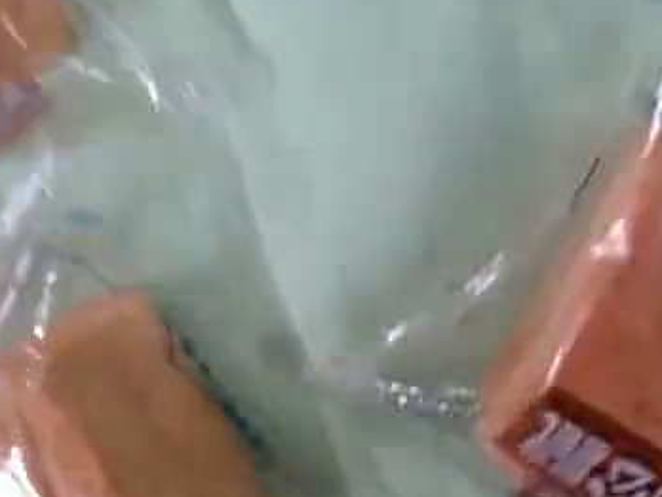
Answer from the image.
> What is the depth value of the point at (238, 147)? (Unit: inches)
7.2 in.
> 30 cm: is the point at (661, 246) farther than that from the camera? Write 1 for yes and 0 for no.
0
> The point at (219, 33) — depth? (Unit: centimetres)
18.1 cm.
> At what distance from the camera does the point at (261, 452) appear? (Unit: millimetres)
197 mm.
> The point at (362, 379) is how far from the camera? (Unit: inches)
7.3 in.
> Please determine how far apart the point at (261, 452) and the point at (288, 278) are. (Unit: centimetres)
4.9 cm.
